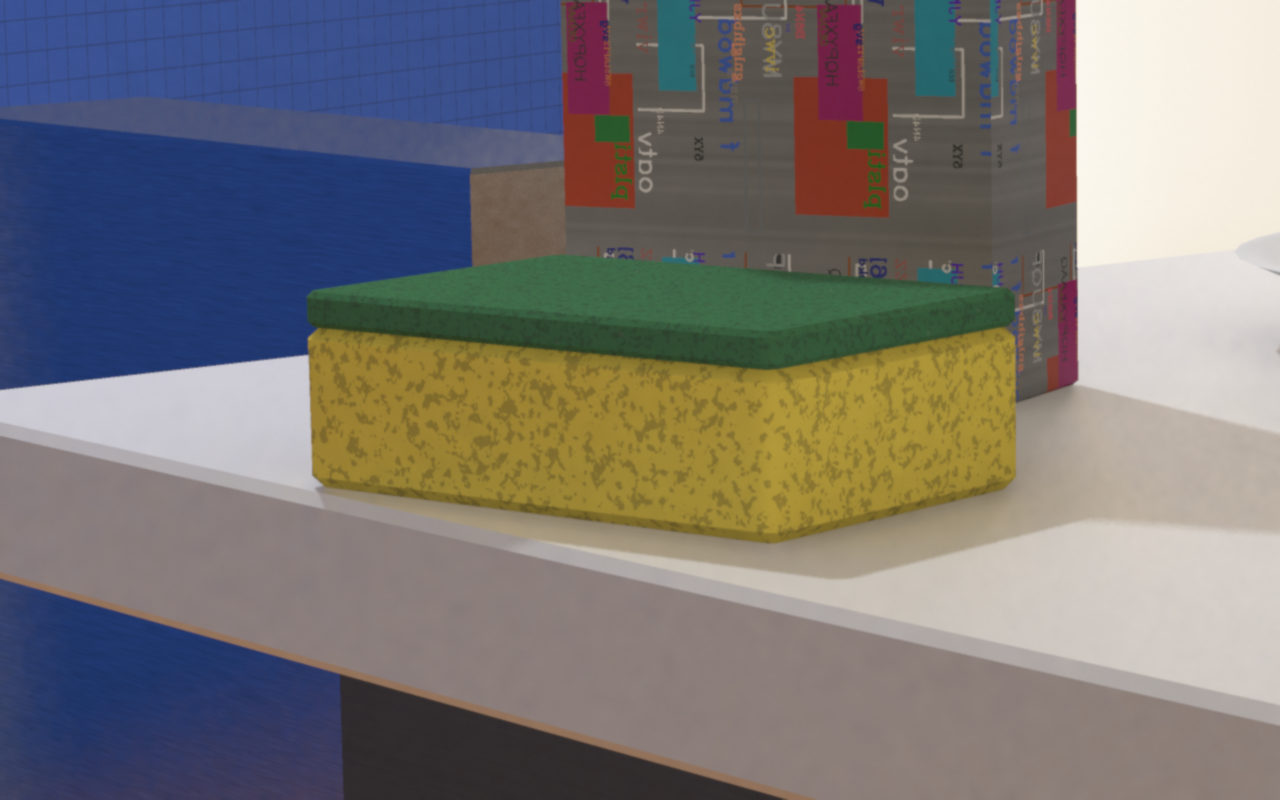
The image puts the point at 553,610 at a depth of 0.661 metres.
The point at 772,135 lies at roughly 0.804 metres from the camera.
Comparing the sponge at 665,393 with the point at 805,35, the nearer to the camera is the sponge at 665,393.
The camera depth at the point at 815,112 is 0.799 metres.
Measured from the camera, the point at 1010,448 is 0.701 metres away.
